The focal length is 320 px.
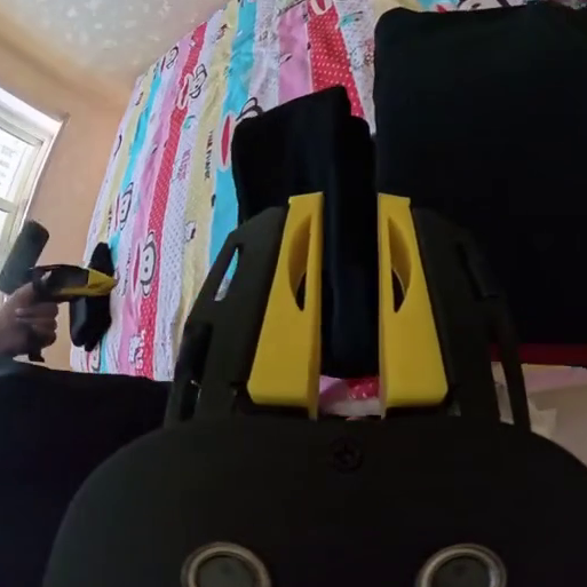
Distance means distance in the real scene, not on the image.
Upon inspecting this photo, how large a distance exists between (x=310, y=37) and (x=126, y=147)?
0.98 meters

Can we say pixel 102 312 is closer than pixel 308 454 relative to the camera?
No

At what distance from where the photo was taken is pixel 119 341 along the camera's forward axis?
899mm

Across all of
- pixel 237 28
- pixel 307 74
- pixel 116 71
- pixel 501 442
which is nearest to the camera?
pixel 501 442

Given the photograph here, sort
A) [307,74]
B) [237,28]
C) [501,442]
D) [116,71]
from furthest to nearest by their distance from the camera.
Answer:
[116,71], [237,28], [307,74], [501,442]

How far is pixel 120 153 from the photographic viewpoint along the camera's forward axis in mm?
1242

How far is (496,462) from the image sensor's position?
47 millimetres

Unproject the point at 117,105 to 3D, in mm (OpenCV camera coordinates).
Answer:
(-1140, -1056, 1595)

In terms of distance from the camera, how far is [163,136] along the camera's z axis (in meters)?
1.00

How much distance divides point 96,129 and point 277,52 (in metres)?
1.51

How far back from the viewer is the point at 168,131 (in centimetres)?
97.8

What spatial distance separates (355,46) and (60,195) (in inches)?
66.73

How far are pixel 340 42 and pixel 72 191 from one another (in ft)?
5.41

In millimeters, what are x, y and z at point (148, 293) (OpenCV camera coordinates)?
(-384, 14, 820)

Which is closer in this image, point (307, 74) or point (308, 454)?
point (308, 454)

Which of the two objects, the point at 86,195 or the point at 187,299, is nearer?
the point at 187,299

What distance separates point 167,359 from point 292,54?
2.608ft

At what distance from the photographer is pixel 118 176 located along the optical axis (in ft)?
3.89

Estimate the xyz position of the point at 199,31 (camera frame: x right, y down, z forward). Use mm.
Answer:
(-484, -1134, 1098)

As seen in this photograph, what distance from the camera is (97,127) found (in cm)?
160.3

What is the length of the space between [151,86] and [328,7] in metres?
1.05

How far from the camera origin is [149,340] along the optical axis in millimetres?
778

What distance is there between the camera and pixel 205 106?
0.85 metres
